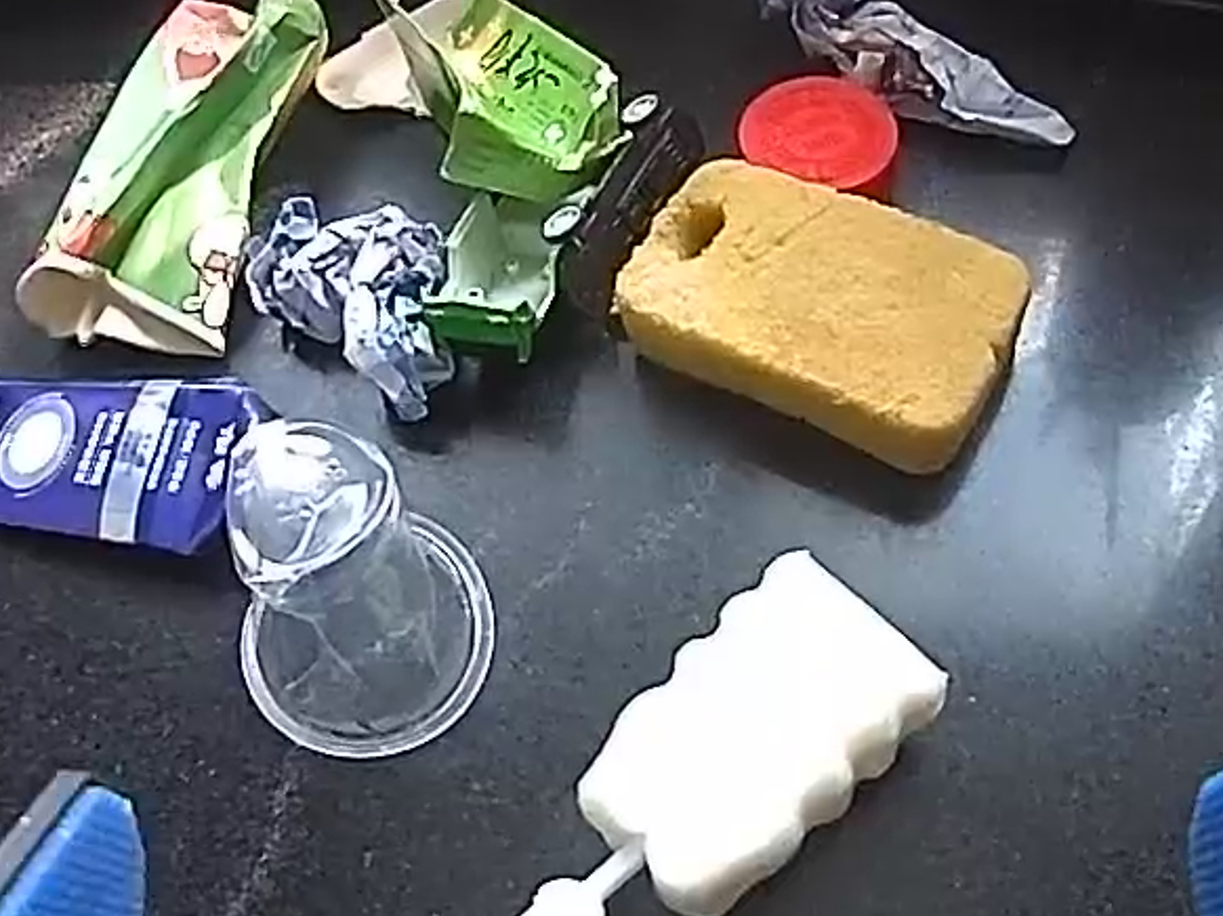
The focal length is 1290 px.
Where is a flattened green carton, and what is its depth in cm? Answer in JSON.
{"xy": [177, 169], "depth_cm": 39.6}
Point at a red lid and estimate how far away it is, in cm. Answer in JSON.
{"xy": [816, 135], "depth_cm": 38.8}
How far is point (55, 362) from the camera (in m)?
0.39
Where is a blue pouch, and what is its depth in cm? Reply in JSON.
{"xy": [87, 465], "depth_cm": 35.3}
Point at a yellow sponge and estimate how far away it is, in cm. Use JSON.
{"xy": [820, 305], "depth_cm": 33.9}
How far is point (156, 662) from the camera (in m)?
0.34
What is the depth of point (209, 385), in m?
0.36
